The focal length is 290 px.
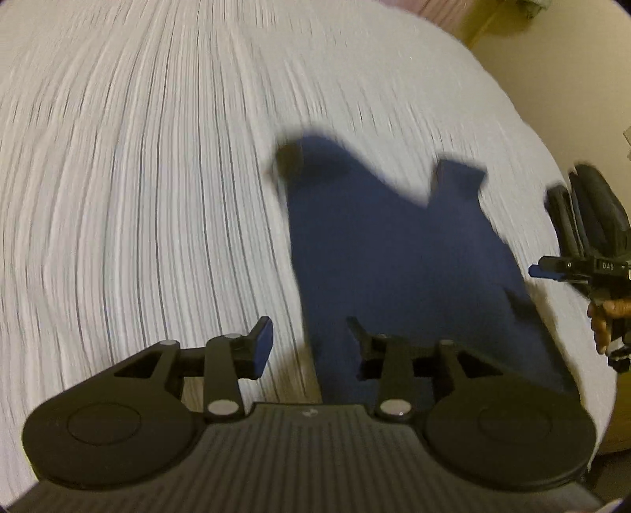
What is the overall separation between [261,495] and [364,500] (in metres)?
0.02

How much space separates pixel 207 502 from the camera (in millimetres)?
37

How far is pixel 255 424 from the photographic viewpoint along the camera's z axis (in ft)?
0.20

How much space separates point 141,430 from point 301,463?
0.04 metres

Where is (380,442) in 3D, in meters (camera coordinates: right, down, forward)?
(0.014, 0.039, 0.055)

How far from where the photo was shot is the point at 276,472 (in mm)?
47

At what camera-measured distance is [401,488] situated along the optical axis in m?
0.04

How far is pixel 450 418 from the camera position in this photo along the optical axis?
58mm

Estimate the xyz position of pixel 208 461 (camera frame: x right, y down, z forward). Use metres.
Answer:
(-0.022, 0.040, 0.047)

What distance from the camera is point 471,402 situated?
62mm

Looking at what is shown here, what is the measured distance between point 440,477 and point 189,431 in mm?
54

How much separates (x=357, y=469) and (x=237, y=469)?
0.02m

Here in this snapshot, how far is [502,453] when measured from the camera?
0.140 feet

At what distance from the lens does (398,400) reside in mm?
68

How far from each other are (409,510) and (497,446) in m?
0.03

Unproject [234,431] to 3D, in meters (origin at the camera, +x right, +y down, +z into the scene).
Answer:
(-0.018, 0.038, 0.058)

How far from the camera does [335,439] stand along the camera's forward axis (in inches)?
2.22
